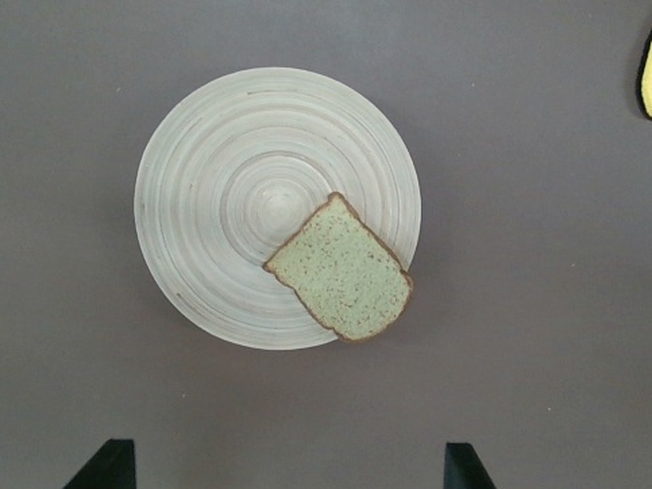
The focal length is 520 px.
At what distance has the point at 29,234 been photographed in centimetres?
57.7

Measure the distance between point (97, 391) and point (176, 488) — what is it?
0.538ft

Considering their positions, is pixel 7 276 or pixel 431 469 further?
pixel 431 469

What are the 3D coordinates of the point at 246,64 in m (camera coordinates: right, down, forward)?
(-0.083, -0.187, 0.546)

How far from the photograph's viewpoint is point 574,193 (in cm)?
59.0

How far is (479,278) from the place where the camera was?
2.008 feet

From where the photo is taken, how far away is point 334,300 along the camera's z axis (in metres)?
0.561

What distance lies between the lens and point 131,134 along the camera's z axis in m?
0.558

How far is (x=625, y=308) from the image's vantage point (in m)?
0.627

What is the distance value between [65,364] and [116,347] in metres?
0.066

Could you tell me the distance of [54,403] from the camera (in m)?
0.627

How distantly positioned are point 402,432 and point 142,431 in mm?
326

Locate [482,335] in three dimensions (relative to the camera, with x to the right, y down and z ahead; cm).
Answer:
(18.9, 11.0, 62.9)

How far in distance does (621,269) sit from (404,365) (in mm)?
281

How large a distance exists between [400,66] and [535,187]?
0.662 ft

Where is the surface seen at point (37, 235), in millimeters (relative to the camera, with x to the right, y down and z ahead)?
(-321, -10, 577)

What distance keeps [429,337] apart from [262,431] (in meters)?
0.240

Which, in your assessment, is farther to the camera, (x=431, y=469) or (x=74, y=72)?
(x=431, y=469)

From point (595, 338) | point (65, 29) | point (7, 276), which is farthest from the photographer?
point (595, 338)

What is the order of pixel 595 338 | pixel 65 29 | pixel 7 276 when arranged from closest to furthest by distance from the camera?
pixel 65 29
pixel 7 276
pixel 595 338

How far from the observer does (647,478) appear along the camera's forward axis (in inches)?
27.18

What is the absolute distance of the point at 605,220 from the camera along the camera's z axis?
59.9cm

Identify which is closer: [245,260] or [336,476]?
[245,260]
